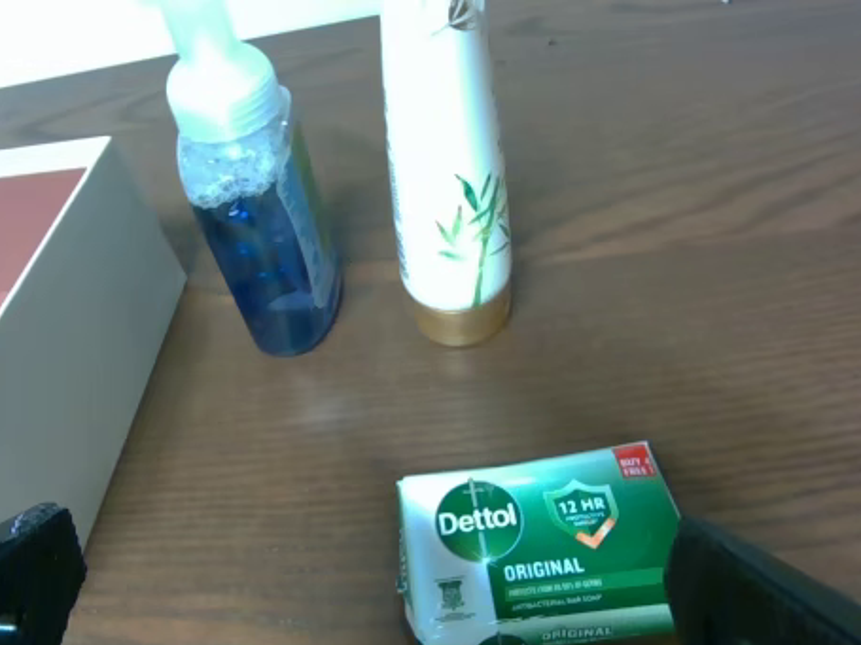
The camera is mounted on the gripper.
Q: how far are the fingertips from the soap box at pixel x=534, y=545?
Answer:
About 0.113 meters straight-line.
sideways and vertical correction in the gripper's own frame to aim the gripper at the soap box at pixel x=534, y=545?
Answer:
The gripper should go 0.053 meters to the right and 0.067 meters down.
